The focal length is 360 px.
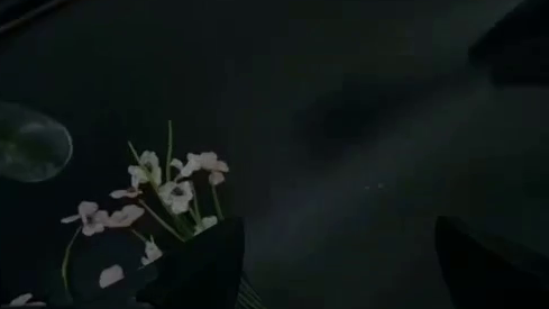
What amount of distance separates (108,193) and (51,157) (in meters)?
0.05

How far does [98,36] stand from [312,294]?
324mm

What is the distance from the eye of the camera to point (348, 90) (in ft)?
1.31

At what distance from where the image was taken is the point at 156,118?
358 mm

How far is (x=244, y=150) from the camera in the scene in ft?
1.21

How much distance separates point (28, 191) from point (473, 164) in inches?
18.15

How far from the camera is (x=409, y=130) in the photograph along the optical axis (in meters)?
0.41

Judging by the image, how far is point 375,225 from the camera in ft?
1.27

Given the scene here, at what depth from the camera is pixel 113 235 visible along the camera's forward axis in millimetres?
336

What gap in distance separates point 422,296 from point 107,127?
370 millimetres

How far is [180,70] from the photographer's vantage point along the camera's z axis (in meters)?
0.37

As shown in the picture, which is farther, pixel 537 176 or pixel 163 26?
pixel 537 176

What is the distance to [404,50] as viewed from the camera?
419 millimetres

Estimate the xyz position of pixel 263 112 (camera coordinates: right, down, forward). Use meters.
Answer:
(-0.011, -0.042, 0.378)

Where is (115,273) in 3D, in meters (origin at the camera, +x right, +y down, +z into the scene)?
(-0.141, 0.106, 0.332)

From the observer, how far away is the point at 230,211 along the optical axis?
36.0 cm

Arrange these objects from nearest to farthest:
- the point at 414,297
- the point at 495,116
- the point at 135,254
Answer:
the point at 135,254 < the point at 414,297 < the point at 495,116

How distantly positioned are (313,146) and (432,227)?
0.17 m

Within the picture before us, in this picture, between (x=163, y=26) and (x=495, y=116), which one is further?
(x=495, y=116)

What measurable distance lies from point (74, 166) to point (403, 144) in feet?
1.09

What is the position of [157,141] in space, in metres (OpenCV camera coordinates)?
(-0.109, -0.012, 0.355)

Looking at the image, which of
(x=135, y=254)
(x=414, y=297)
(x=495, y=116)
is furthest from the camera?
(x=495, y=116)

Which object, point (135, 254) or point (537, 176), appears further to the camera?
point (537, 176)
